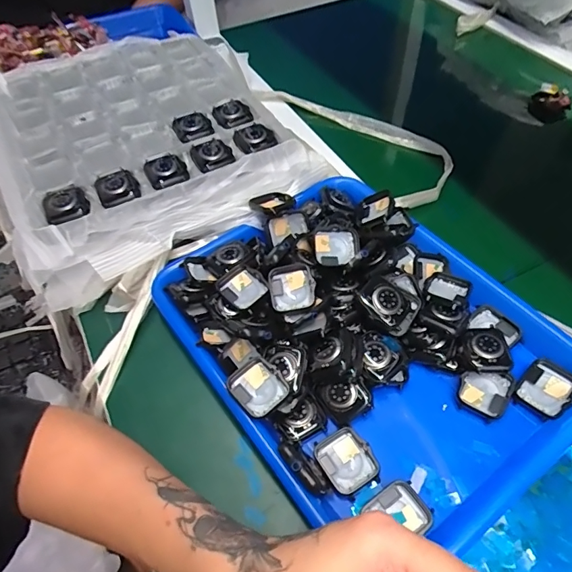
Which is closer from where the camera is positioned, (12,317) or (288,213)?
(288,213)

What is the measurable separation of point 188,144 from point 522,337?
37.2 cm

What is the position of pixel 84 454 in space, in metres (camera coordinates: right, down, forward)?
(-0.133, 0.111, 0.277)

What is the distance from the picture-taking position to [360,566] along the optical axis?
0.603 ft

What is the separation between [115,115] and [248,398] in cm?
38.6

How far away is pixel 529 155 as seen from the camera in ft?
7.216

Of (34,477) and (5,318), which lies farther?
(5,318)

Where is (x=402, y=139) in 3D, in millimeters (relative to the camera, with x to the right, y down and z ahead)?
(149, -183, 555)

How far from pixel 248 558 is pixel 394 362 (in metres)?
0.183

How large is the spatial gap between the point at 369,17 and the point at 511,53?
12.54 inches

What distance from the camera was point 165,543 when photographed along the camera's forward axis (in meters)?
0.230

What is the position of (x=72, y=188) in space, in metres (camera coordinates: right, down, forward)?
(-0.207, -0.093, 0.434)

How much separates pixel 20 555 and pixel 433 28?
1.269 meters

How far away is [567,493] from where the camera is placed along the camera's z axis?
0.289 meters

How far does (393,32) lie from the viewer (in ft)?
3.092

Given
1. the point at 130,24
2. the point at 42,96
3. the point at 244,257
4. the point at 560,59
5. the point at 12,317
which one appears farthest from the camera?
the point at 12,317

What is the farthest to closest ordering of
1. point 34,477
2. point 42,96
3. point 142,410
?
point 42,96, point 142,410, point 34,477

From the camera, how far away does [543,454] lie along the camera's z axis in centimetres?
28.3

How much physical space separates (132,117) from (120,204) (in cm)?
17.1

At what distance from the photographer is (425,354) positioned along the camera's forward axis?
0.349 metres

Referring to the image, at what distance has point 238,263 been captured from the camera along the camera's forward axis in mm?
402

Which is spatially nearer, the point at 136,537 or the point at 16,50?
the point at 136,537

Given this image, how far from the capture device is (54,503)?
273mm
